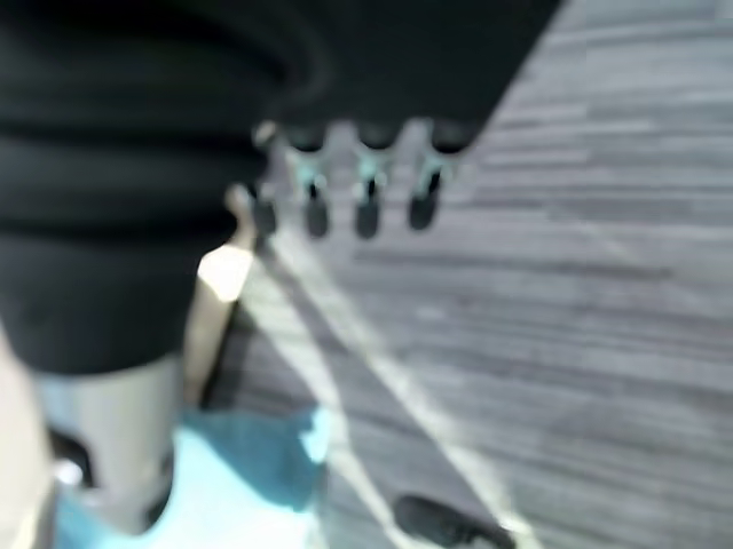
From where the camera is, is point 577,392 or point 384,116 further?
point 577,392

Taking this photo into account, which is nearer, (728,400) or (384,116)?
(384,116)

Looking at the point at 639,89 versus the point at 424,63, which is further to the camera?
the point at 639,89

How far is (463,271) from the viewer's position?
1.910ft

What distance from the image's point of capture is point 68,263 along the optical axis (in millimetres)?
87

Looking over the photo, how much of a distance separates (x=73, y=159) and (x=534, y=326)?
563mm

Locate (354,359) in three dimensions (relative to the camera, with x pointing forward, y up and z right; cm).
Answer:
(61.3, -11.5, 0.9)

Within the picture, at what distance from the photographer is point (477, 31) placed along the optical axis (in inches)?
2.50

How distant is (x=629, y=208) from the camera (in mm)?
523

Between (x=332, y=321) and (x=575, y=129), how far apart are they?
50.7cm

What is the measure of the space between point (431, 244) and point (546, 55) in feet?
1.291

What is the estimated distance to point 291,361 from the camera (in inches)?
25.96

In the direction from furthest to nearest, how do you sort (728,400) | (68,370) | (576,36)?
(576,36), (728,400), (68,370)

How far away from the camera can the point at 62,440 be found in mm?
136

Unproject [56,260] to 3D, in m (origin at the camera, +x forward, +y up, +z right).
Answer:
(0.088, 0.008, -0.071)

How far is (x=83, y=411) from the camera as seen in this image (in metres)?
0.130

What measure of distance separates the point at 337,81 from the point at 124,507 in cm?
19.1

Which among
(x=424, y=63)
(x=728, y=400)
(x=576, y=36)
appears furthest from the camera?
(x=576, y=36)

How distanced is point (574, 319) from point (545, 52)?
1.578 feet

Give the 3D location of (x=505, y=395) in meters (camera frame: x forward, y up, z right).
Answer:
(0.514, -0.146, 0.222)

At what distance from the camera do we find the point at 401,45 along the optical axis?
0.065 m

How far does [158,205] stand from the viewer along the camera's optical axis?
0.244 feet

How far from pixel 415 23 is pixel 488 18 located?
13 mm
